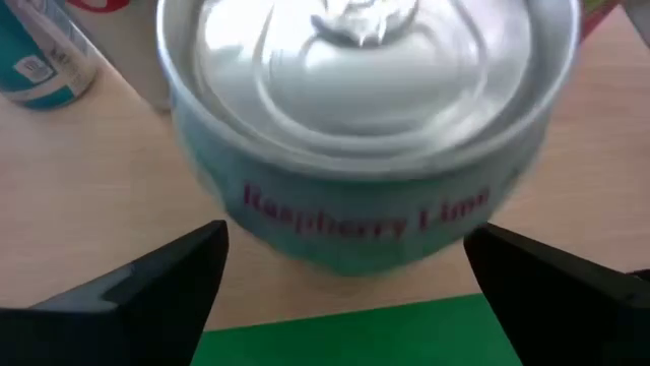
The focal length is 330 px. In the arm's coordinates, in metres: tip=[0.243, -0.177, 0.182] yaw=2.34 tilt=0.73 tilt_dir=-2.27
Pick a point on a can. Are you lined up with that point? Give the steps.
Can: at (48, 60)
Where the gripper would land, going straight down: (356, 260)
Offset right in the picture ≈ -0.151 m
Offset up in the picture ≈ 0.093 m
Picture right, in the arm's axes = (cos(yaw), sin(yaw)) = (cos(2.34), sin(2.34)) = (-0.696, 0.718)
Picture up, in the arm's axes = (-sin(yaw), cos(yaw)) = (-0.718, -0.696)
Move = offset right × picture right + offset up × picture up = -0.151 × (-0.696, 0.718) + 0.093 × (-0.718, -0.696) = (0.038, -0.173) m
New position = tip + move = (0.243, -0.177) + (0.038, -0.173) = (0.281, -0.350) m
Distance to move = √(0.038² + (-0.173)²) = 0.177 m
Lined up (within 0.02 m)? 0.177 ≥ 0.02, so no
